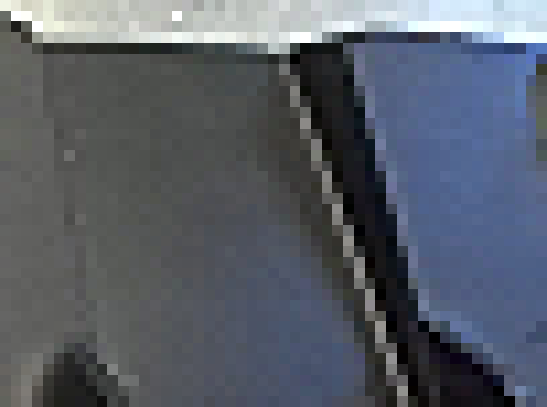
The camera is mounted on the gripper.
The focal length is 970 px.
Of pixel column 359, row 176 and pixel column 5, row 155, which lies nearer to the camera?
A. pixel column 359, row 176 B. pixel column 5, row 155
B
How far does the camera sit from pixel column 58, row 69?
A. 56.4 centimeters B. 25.8 centimeters
A
So how far away from us is pixel column 380, row 144 in this picture?
A. 161.1 centimeters B. 59.4 centimeters C. 97.8 centimeters
B
Between pixel column 5, row 155 and pixel column 359, row 176, how far is it?
A. 21.9 centimeters B. 14.0 centimeters C. 34.3 centimeters
A
camera to pixel column 488, row 294 distance pls
A. 58.7 centimeters B. 87.2 centimeters C. 39.5 centimeters
A
distance from camera to pixel column 284, row 294?
A. 508.0 centimeters B. 243.7 centimeters C. 56.1 centimeters D. 116.9 centimeters
C
